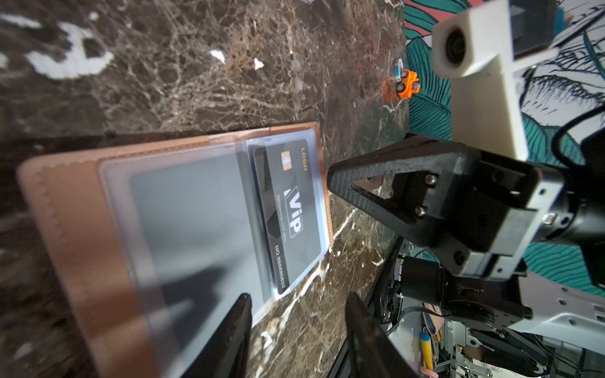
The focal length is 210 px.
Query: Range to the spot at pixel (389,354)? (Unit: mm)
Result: 61 millimeters.
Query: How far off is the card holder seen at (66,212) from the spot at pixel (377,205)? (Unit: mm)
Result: 151 millimeters.
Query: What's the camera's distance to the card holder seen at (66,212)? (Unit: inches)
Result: 2.4 inches.
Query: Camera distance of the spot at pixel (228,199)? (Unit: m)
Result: 0.105 meters.
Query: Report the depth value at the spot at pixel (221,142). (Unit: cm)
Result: 10.5 centimeters.
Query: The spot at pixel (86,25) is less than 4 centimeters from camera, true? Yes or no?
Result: No.
